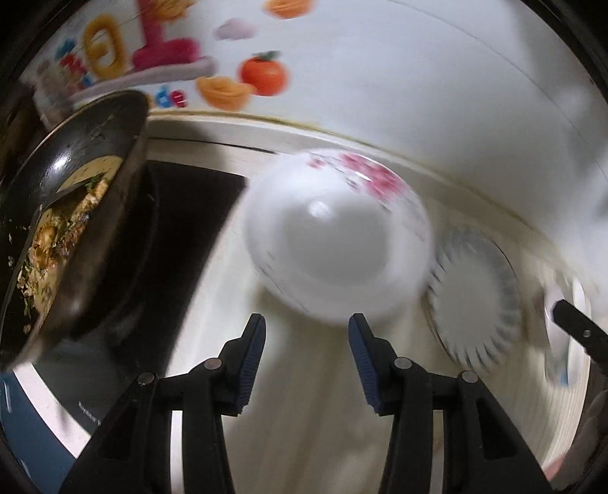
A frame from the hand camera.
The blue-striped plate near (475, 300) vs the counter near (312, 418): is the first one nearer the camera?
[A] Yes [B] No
[B] No
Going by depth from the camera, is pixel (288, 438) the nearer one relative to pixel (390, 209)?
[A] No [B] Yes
[B] Yes
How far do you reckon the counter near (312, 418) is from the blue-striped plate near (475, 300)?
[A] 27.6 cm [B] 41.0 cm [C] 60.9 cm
[A] 27.6 cm
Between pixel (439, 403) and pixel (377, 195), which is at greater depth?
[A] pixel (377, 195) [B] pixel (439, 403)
[A] pixel (377, 195)
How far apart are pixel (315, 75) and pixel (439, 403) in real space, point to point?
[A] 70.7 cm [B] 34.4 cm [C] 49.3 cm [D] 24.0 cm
[B] 34.4 cm
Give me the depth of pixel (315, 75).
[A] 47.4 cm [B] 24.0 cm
[B] 24.0 cm
